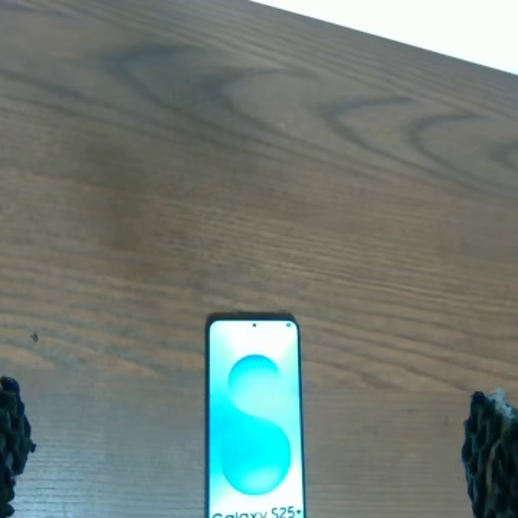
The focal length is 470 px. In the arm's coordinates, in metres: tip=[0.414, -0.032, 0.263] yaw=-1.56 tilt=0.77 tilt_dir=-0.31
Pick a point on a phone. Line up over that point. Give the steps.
Phone: pixel (255, 445)
Where the gripper would land: (144, 395)
Error right in the image ≈ 0.083 m
Error up in the image ≈ -0.036 m
Image right, in the arm's axes = (cos(yaw), sin(yaw)) = (cos(-1.56), sin(-1.56)) = (0.011, -1.000)
Image up, in the arm's axes = (-sin(yaw), cos(yaw)) = (1.000, 0.011)
Move = error right × image right + error up × image up = 0.083 × (0.011, -1.000) + (-0.036) × (1.000, 0.011) = (-0.035, -0.083) m
New position = tip + move = (0.414, -0.032) + (-0.035, -0.083) = (0.379, -0.115) m
Distance to move = √((-0.035)² + (-0.083)²) = 0.090 m
Lined up before moving (within 0.02 m)? 0.090 ≥ 0.02, so no
